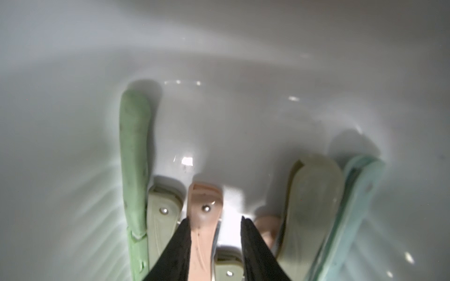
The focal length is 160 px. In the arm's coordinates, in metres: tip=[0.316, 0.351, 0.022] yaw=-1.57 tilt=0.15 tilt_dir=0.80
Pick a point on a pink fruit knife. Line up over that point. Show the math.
Pink fruit knife: at (204, 219)
Going straight down, the gripper lands at: (219, 223)
Gap right in the image: about -0.009 m
Gap up in the image: about 0.003 m
Image right, in the arm's axes = (cos(yaw), sin(yaw)) = (cos(-1.57), sin(-1.57)) = (0.001, -1.000)
Image up, in the arm's axes = (-sin(yaw), cos(yaw)) = (1.000, 0.001)
Move = gap right * image right + gap up * image up = -0.009 * (0.001, -1.000) + 0.003 * (1.000, 0.001) = (0.003, 0.009) m
New position = tip + move = (0.316, 0.351) + (0.003, 0.009) = (0.319, 0.360) m
Length of the move = sqrt(0.003^2 + 0.009^2) = 0.009 m
Lined up already (within 0.02 m)? 0.009 < 0.02, so yes
